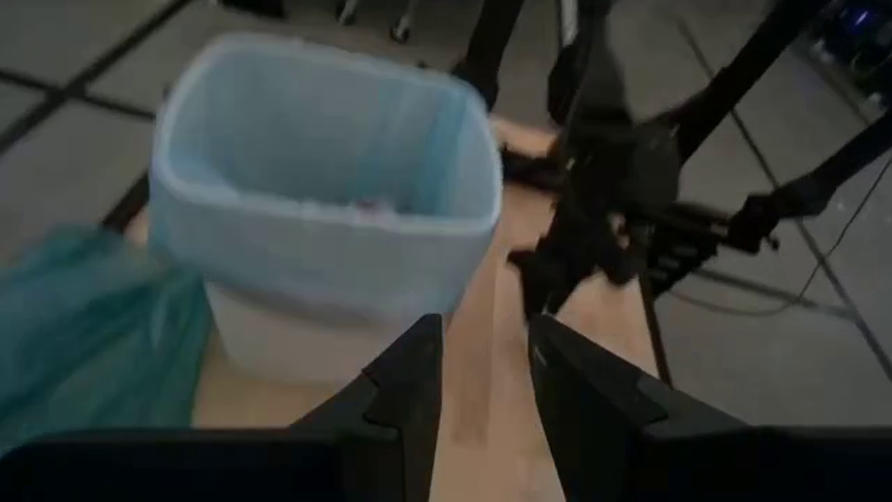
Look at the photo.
[request] To line the hand up with the light-blue bag at (321, 126), how far left or right, and how far up or down? (Unit: mm) A rough figure will do. Answer in a sentence.
[reply] Lining up the fingers on the light-blue bag at (321, 126) means moving them 125 millimetres left and 26 millimetres up.
[request] Say the depth of the light-blue bag at (321, 126). (Unit: mm) A rough figure will do. Answer in a sentence.
[reply] Looking through the camera, the light-blue bag at (321, 126) is about 402 millimetres away.
